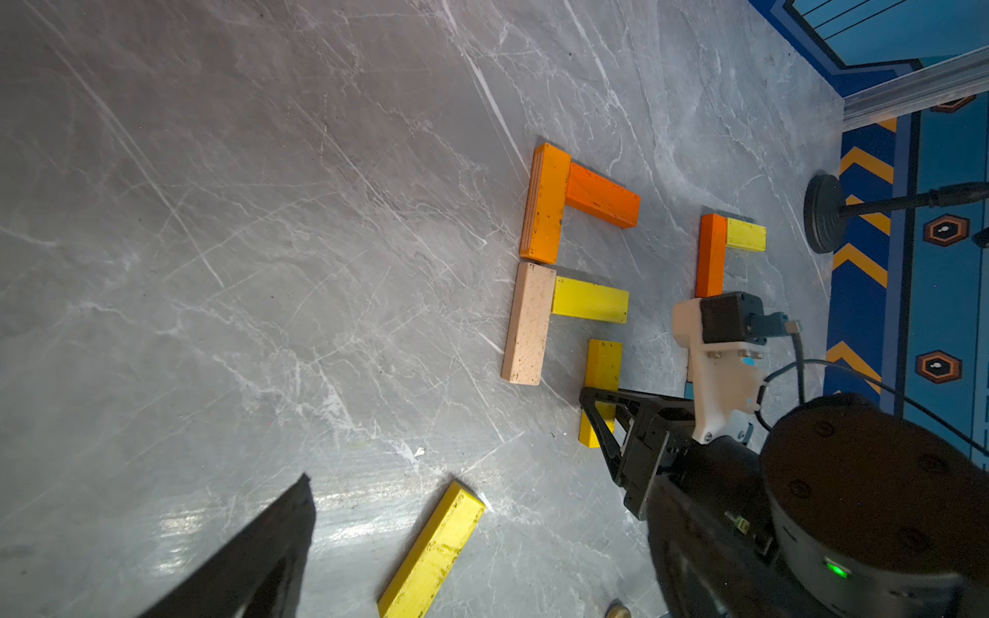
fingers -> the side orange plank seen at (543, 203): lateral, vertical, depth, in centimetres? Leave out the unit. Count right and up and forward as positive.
[4.8, 3.1, 21.7]
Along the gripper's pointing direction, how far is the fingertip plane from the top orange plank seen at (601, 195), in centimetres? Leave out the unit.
25.0
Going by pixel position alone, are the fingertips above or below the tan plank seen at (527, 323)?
below
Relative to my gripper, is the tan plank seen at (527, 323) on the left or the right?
right
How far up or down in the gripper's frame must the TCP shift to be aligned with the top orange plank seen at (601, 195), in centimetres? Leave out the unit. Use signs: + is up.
3.0
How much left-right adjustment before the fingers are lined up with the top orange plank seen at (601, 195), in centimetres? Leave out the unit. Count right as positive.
10.4
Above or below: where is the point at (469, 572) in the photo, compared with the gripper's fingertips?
below
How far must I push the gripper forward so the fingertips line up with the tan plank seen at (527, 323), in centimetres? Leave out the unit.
17.2
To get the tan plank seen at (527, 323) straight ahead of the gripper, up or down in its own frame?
down
